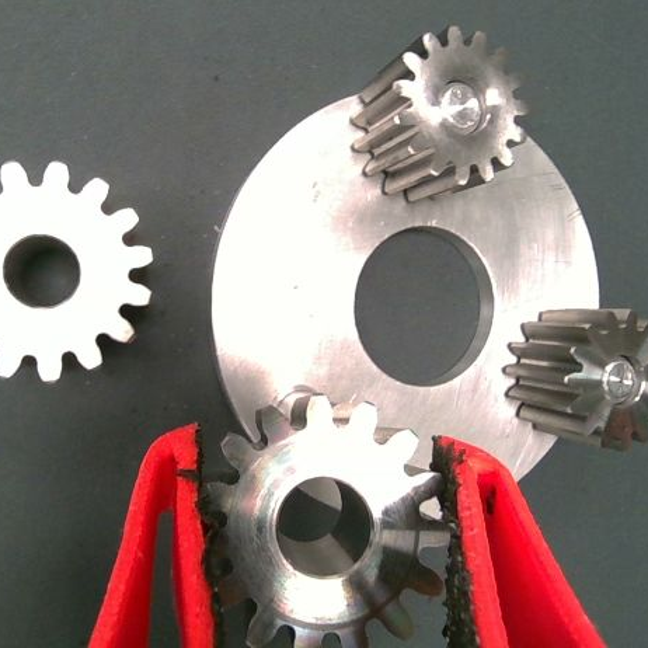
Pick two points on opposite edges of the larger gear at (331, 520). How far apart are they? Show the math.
Real size: about 3.2 cm
Edges: (221, 530), (420, 513)
Apparent size = sqrt((420 - 221)^2 + (530 - 513)^2) = 200 px
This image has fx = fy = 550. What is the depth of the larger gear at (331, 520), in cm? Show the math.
Depth = focal length * real size / apparent size = 550 * 3.2 / 200 = 8.8 cm
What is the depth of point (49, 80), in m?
0.154
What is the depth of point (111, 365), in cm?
16.0
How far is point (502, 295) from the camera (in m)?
0.182
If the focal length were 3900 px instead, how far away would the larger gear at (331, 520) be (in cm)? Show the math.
Depth = focal length * real size / apparent size = 3900 * 3.2 / 200 = 62.4 cm
